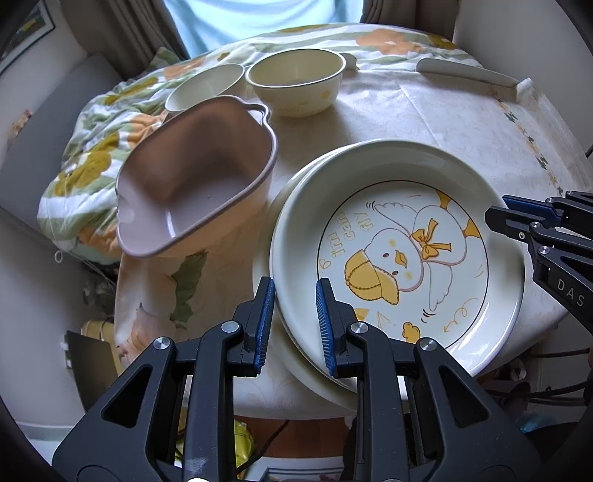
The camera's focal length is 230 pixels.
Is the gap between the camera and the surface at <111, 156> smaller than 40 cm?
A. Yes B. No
B

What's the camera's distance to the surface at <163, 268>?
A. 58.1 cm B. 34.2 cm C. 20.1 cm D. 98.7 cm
C

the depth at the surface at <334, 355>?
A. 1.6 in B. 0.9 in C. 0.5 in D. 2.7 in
D

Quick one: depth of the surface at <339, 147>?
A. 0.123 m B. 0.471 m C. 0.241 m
C

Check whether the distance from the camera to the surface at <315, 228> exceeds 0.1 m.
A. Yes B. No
A

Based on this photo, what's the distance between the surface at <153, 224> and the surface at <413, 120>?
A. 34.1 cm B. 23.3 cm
A

